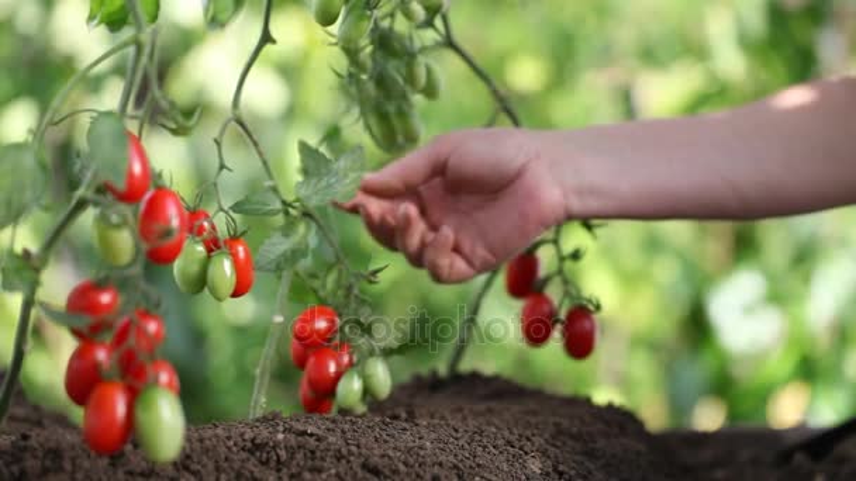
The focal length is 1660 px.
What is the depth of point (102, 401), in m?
0.968
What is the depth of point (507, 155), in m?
1.411
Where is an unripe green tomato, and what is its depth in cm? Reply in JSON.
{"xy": [159, 424], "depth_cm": 96.4}
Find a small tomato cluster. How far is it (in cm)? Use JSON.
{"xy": [334, 366], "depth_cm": 122.0}
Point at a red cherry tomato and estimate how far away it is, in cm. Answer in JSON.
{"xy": [134, 175], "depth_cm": 98.2}
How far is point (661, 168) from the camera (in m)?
1.468
